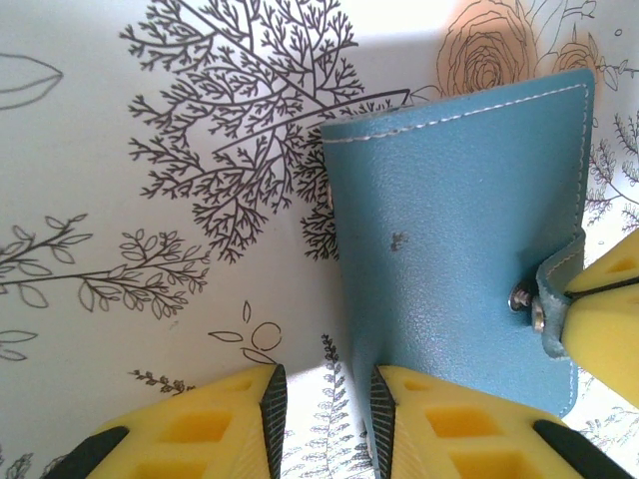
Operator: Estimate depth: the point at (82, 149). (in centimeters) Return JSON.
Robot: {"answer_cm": 6.5}
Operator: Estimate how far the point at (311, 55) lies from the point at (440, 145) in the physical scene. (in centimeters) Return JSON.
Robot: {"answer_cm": 3.3}
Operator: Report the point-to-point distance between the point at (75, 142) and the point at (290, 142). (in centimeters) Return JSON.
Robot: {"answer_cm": 3.9}
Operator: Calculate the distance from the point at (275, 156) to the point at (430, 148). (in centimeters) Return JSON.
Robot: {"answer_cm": 3.2}
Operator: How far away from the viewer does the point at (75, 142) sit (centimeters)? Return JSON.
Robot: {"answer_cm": 6.4}
